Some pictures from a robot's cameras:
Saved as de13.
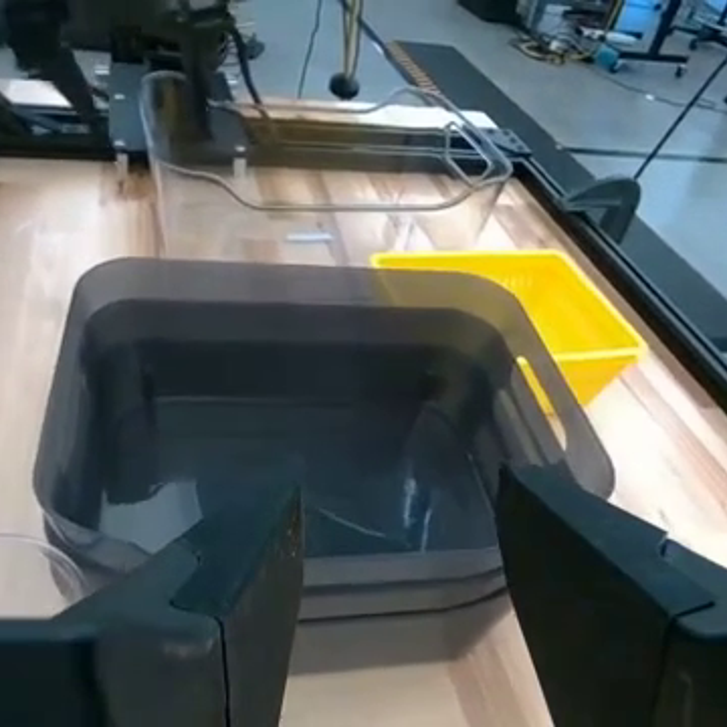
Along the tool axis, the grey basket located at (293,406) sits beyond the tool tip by 22.7 cm.
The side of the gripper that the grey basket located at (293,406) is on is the left.
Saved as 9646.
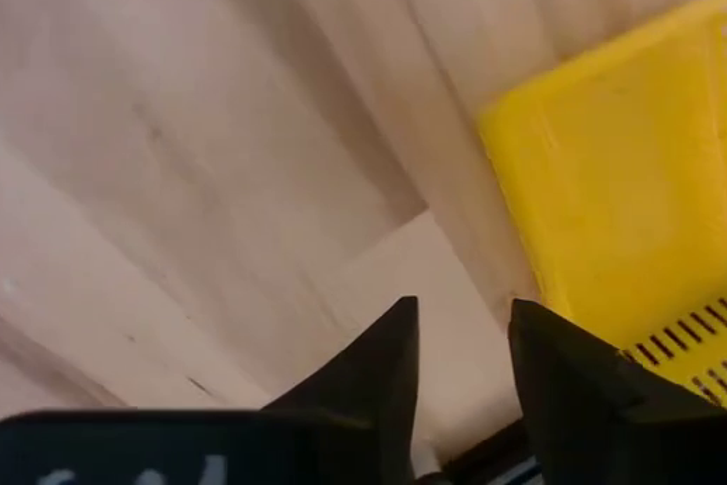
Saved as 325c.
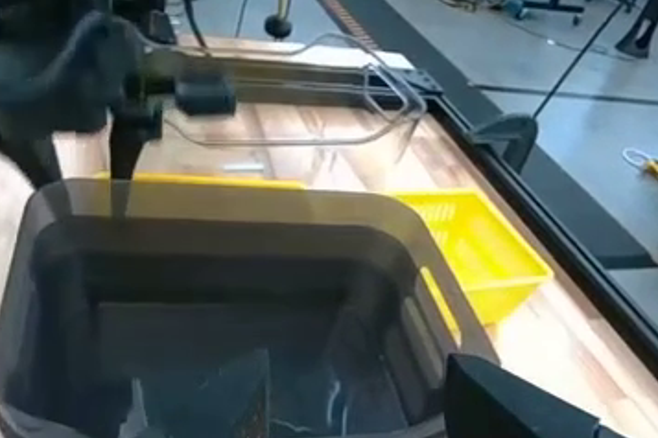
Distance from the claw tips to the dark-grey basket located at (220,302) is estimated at 25.2 cm.
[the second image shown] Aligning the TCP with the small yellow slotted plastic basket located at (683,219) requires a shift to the right.
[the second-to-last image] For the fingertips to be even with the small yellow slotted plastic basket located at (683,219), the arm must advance 8.4 cm.
